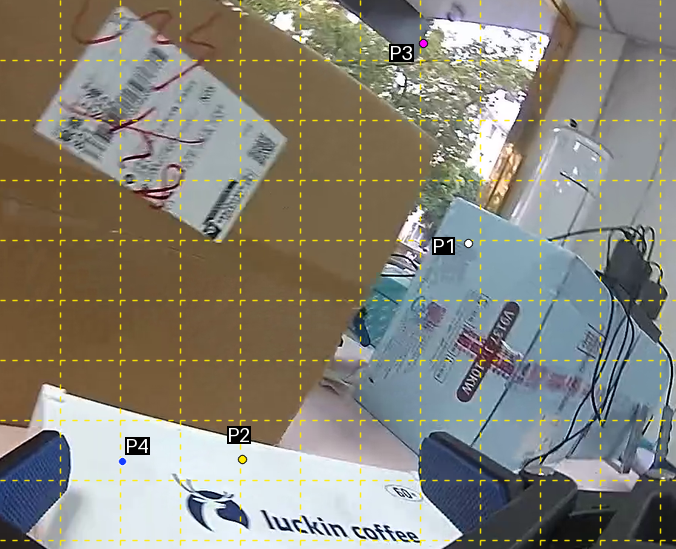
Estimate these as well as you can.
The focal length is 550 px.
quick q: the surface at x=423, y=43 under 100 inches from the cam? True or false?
False.
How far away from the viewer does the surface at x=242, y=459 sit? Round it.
It's about 8 inches away.
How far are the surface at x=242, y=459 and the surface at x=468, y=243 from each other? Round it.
It's about 18 inches.
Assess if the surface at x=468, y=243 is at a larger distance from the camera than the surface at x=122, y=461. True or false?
True.
